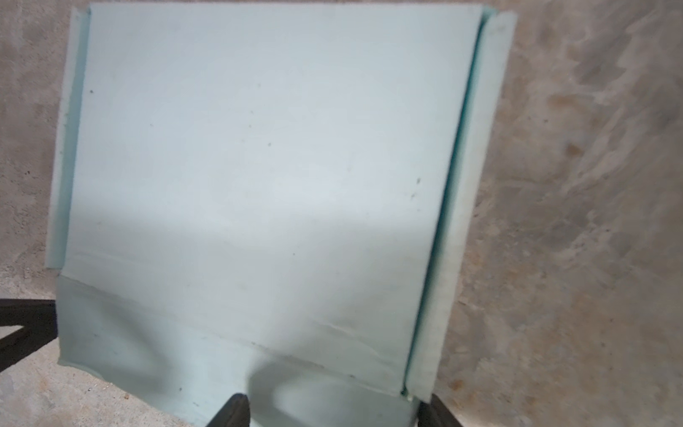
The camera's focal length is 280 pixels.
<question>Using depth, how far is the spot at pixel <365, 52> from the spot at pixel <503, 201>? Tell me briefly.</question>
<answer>Roughly 7.4 centimetres in a straight line.</answer>
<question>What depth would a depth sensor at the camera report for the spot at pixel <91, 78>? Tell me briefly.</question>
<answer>Depth: 11.4 centimetres.</answer>
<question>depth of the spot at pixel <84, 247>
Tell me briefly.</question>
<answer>11.0 centimetres or so.</answer>
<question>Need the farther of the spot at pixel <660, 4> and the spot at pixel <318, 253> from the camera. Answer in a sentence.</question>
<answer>The spot at pixel <660, 4> is the more distant one.</answer>
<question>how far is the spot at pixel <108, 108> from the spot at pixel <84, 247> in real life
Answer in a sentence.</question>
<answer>They're about 5.3 centimetres apart.</answer>
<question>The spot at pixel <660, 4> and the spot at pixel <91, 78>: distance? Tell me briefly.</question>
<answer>20.7 centimetres</answer>
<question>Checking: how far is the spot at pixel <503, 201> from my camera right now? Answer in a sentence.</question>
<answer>The camera is 11.6 centimetres from the spot at pixel <503, 201>.</answer>
